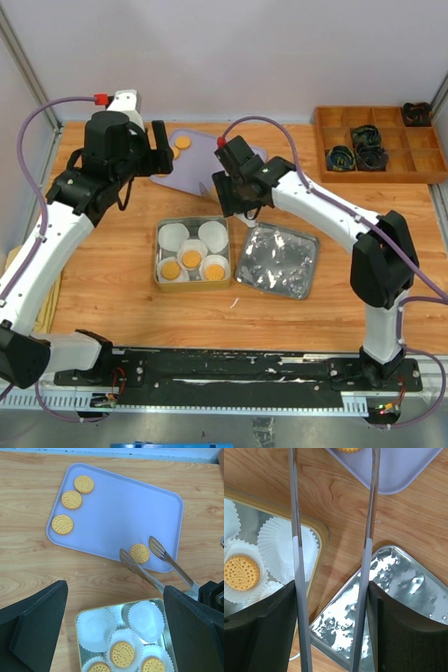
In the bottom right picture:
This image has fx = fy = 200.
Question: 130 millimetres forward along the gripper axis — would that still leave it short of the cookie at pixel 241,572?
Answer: No.

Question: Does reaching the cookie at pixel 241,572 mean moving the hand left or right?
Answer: Left.

